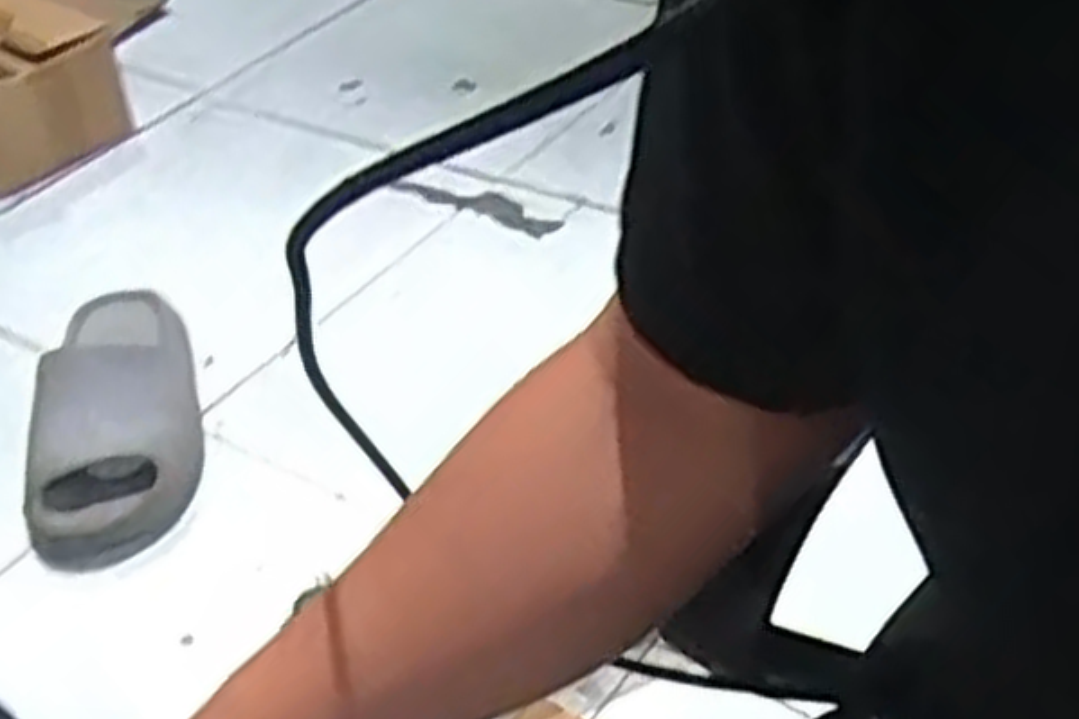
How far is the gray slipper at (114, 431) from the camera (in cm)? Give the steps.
Opposite edges: (112, 293), (112, 566)
True size across the view ≈ 20.1 cm
Size in pixels = 566 − 293 = 273 px
Focal length ≈ 1340 px
Depth = focal length × true size / size in pixels = 1340 × 20.1 / 273 = 98.7 cm
